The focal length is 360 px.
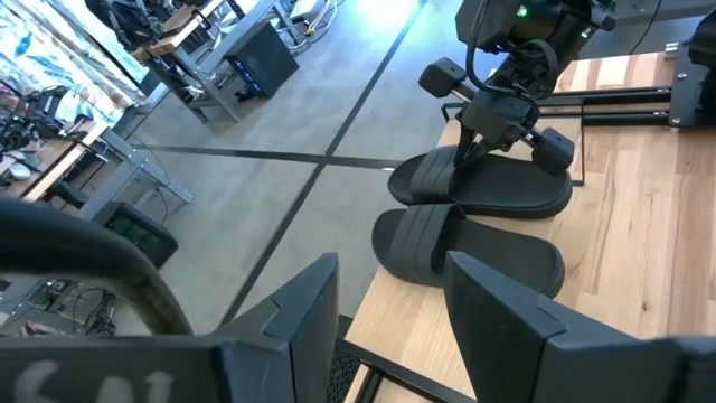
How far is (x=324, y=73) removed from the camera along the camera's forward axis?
10.232 ft

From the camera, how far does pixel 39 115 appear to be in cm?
229.3

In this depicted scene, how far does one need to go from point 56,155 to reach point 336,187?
1.70m

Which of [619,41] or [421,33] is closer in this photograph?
[619,41]

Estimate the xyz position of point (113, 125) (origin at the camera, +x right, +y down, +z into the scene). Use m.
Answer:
(-3.089, -0.991, 4.485)

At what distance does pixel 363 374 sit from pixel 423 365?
7.6 centimetres

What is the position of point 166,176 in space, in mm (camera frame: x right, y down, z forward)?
(-1428, -212, 2645)

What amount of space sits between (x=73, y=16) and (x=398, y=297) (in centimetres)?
516.5

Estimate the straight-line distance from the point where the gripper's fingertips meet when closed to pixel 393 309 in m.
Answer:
0.36

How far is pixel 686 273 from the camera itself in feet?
1.51

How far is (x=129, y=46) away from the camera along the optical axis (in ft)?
9.85

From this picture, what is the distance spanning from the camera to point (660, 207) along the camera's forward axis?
0.52 metres

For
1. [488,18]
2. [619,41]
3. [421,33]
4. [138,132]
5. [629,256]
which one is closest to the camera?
[488,18]

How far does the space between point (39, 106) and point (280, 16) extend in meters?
2.14

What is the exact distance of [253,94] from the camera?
339.9cm

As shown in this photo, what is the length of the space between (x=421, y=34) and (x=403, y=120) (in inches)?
38.87

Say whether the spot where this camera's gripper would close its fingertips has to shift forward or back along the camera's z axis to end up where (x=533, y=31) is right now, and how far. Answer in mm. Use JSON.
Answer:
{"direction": "forward", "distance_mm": 215}

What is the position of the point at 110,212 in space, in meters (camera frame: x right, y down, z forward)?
(-1.548, 0.043, 2.219)

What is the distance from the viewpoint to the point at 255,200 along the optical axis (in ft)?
8.02

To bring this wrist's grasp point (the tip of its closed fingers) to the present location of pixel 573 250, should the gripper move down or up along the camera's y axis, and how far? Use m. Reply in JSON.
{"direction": "down", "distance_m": 0.049}

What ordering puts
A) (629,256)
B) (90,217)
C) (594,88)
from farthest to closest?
(90,217)
(594,88)
(629,256)

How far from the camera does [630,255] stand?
50.3 cm

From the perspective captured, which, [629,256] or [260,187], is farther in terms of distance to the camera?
[260,187]

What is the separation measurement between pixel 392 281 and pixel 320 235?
1539 millimetres

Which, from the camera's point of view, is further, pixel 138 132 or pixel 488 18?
pixel 138 132

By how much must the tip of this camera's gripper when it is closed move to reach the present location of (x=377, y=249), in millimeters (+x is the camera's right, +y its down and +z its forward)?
(13, 40, 378)

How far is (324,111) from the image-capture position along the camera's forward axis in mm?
2754
